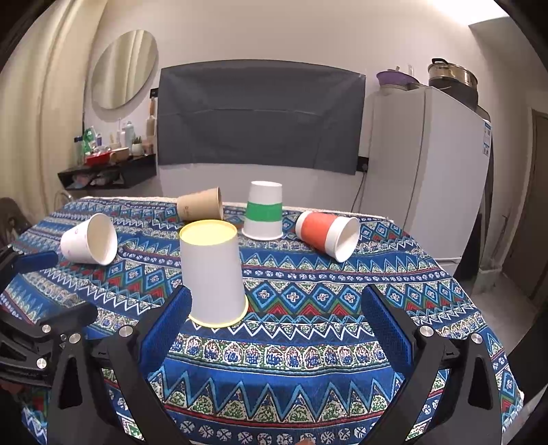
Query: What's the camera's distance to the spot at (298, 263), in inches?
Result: about 12.2 inches
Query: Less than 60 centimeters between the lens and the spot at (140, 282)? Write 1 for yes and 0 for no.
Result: 1
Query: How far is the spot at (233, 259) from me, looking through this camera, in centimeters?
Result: about 18.2 centimeters
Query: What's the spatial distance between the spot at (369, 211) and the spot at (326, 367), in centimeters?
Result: about 107.0 centimeters
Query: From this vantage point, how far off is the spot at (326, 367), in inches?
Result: about 6.1 inches
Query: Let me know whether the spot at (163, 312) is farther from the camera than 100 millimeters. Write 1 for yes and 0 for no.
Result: 0
